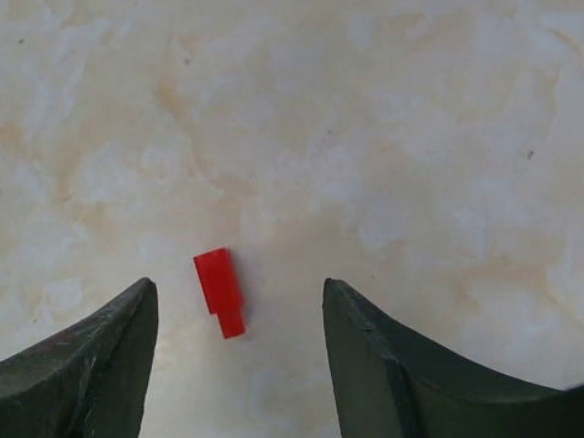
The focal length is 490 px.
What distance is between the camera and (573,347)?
0.19 m

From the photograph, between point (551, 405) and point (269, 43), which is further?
point (269, 43)

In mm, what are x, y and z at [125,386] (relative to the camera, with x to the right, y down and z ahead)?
(-37, 37, 103)

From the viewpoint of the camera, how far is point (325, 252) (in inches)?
7.59

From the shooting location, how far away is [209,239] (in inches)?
7.63

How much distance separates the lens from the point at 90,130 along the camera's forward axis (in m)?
0.20

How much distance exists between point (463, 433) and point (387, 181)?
146 millimetres

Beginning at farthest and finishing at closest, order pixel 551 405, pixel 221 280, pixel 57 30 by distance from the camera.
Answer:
pixel 57 30 > pixel 221 280 > pixel 551 405

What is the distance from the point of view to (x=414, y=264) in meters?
0.19

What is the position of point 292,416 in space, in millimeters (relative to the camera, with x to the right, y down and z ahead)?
(0, 76, 187)

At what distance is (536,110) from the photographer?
19.7 centimetres

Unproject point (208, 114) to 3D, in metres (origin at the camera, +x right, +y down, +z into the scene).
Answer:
(-0.035, -0.044, 0.199)

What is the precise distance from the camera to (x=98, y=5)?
204 millimetres

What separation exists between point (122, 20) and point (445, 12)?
0.14 m

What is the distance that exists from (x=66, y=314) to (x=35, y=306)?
14mm

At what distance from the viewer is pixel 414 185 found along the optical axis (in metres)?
0.20

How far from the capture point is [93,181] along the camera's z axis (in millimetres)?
197

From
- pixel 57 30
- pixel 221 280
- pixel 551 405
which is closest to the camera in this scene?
pixel 551 405

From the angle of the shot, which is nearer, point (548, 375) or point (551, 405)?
point (551, 405)

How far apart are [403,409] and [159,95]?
16.5 cm

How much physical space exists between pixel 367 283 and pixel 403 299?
0.01 m

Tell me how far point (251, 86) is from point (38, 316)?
0.425 feet

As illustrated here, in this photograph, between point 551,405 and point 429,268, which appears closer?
point 551,405
